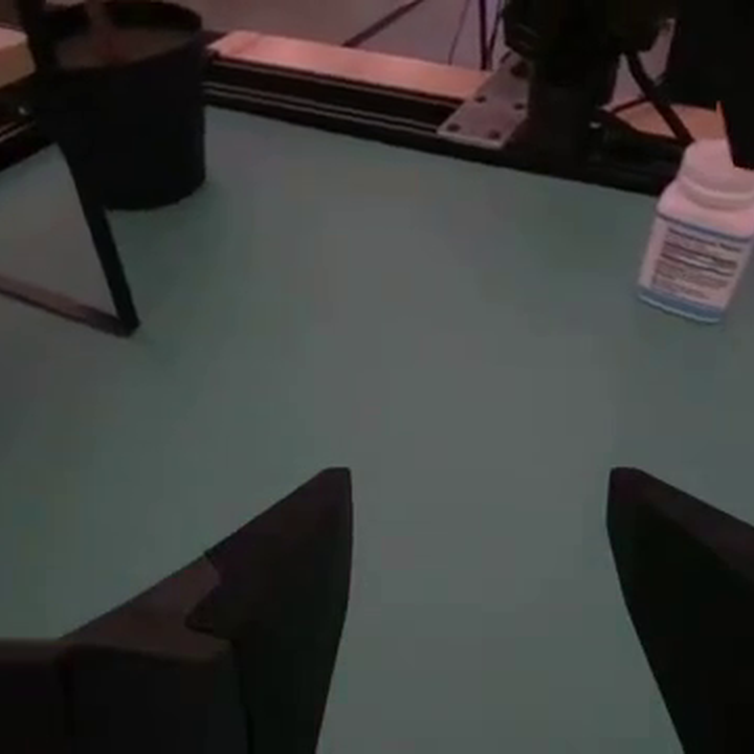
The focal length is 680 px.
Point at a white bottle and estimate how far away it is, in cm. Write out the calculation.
Pixel: (711, 208)
Opposite edges: (655, 209), (750, 247)
Size in the image = sqrt((750 - 655)**2 + (247 - 209)**2) = 102 px
Actual size ~ 5.0 cm
Depth = focal length * actual size / size in the image = 680 * 5.0 / 102 = 33.3 cm
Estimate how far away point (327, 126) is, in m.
0.54
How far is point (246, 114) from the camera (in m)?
0.56
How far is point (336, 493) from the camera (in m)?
0.10
